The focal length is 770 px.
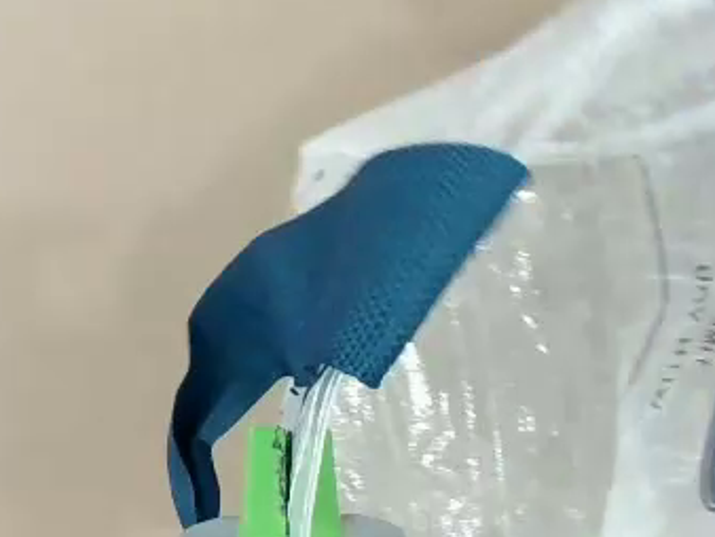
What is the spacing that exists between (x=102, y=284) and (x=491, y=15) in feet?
0.900

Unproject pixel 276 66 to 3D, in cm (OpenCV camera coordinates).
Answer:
(-4.3, -11.1, 41.0)

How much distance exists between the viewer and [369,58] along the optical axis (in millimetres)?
423

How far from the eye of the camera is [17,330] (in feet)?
1.187

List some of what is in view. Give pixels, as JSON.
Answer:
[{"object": "navy handle", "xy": [341, 275]}]

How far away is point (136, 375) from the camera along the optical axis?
0.377 meters

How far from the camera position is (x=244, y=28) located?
40.7 cm

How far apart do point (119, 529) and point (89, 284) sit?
0.421ft

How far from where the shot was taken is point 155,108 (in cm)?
39.0

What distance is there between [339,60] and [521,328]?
0.180 metres

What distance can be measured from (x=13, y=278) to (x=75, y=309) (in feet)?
0.119

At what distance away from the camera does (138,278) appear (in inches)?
15.01

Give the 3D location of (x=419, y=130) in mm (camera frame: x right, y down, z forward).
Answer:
(34, -75, 409)

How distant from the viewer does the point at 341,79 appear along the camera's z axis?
419mm

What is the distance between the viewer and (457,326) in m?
0.409
